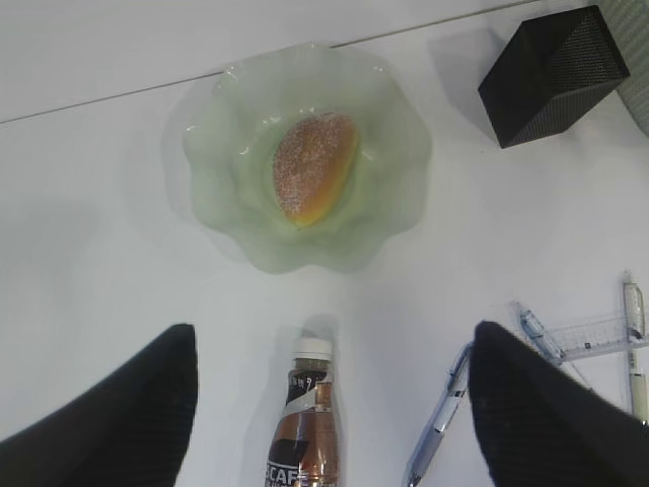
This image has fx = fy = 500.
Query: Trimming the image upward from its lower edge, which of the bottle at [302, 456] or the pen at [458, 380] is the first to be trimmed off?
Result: the bottle
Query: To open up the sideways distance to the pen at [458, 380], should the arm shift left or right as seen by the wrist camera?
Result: left
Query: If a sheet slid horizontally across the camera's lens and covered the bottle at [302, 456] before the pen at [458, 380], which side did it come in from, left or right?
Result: left
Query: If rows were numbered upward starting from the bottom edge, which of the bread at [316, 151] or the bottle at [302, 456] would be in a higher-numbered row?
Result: the bread
